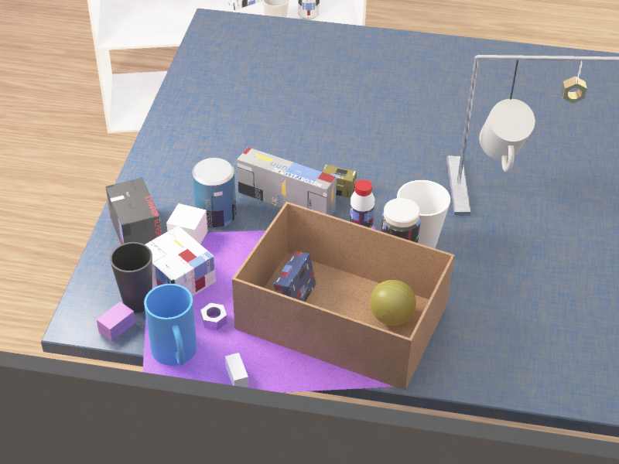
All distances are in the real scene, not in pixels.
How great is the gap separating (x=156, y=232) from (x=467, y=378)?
593 millimetres

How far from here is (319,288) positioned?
1804 mm

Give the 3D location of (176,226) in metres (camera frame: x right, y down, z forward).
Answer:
(-0.230, -0.009, 1.820)

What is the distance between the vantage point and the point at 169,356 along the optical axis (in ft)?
5.464

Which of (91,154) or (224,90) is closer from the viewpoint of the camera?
(224,90)

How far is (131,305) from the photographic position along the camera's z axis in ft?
5.735

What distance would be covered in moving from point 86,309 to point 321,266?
0.408 metres

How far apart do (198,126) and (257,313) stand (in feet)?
1.889

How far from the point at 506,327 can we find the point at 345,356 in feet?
0.941

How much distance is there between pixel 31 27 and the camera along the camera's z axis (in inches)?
148.52

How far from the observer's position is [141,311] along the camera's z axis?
1762 mm

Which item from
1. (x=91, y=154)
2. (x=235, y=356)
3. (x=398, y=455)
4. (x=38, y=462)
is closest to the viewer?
(x=398, y=455)

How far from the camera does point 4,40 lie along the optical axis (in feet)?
12.173

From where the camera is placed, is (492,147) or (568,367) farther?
(492,147)

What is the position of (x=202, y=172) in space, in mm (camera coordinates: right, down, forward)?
(-189, -106, 1856)

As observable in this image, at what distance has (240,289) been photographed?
1664mm

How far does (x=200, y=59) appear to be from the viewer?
229.6 centimetres
